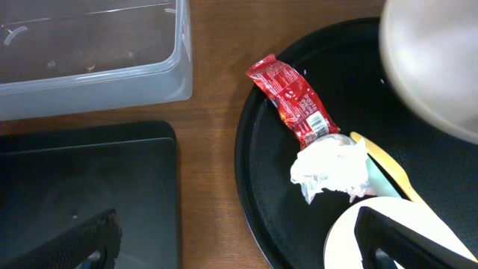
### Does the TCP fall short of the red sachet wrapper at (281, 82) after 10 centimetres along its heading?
yes

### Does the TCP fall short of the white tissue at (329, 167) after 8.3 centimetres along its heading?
yes

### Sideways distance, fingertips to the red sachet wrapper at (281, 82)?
right: 4.7 centimetres

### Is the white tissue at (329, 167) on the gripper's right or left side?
right

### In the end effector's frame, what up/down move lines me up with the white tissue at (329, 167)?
down: 6.7 centimetres

